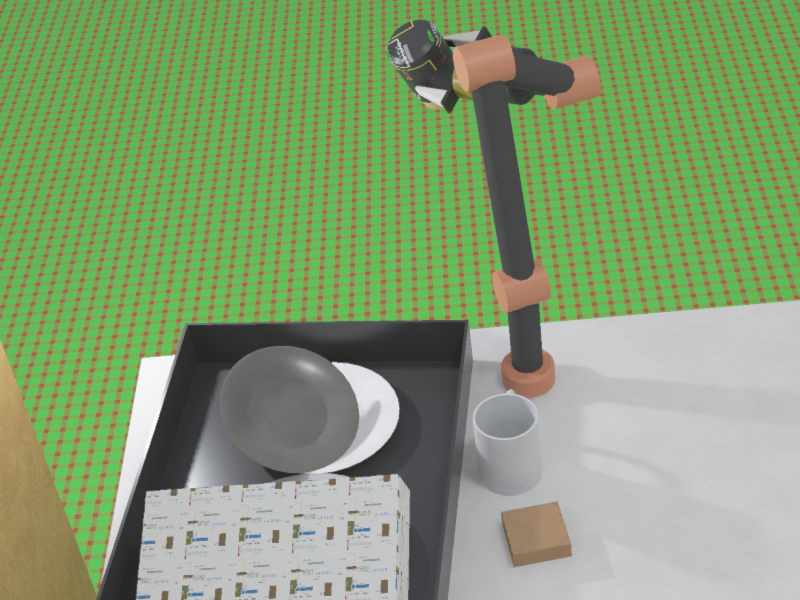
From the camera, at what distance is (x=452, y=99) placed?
2.02m

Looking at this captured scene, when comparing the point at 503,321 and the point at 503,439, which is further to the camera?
the point at 503,321

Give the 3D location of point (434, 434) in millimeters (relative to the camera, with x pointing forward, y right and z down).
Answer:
(2007, 46, 178)

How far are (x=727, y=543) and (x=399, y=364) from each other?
535 millimetres

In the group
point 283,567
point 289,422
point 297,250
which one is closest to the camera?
point 283,567

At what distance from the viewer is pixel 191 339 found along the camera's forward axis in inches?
84.26

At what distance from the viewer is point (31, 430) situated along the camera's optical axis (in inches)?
90.16

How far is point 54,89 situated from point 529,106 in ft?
4.38

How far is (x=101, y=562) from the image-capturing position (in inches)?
112.77

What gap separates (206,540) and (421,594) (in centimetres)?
27.0

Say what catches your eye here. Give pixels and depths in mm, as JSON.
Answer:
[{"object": "jar", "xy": [421, 57], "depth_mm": 2022}, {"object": "plate", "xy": [289, 409], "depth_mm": 2004}]

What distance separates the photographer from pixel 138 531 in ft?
6.24

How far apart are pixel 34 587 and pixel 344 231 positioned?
59.34 inches

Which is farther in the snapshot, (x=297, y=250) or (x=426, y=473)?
(x=297, y=250)

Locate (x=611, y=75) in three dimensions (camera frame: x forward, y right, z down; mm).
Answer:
(3948, 551, -585)

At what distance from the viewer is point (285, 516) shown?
171.5cm

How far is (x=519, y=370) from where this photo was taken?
2031mm

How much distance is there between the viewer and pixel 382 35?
4.23 metres
